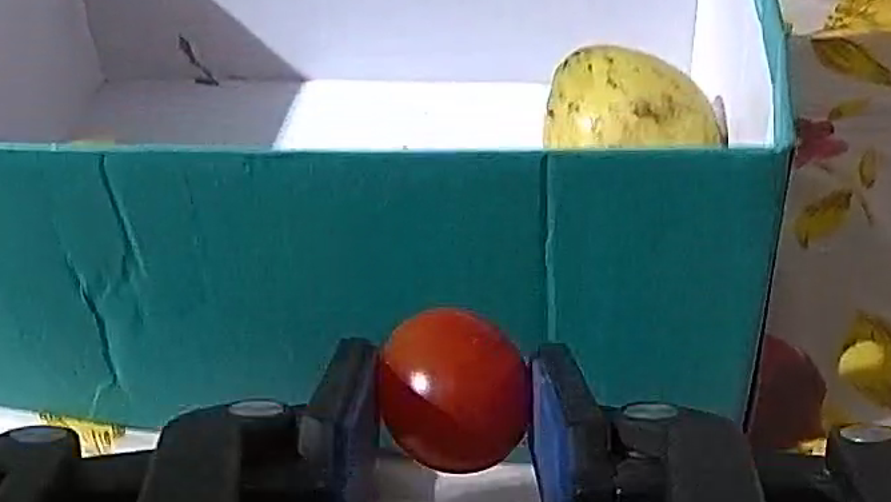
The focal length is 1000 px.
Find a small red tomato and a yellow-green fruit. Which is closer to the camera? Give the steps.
Small red tomato: at (452, 383), depth ≈ 12.9 cm
Yellow-green fruit: at (608, 94), depth ≈ 32.9 cm
Compare the depths: 12.9 < 32.9
Answer: small red tomato
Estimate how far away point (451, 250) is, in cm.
23.0
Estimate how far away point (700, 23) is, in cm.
40.3
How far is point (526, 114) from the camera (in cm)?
42.3
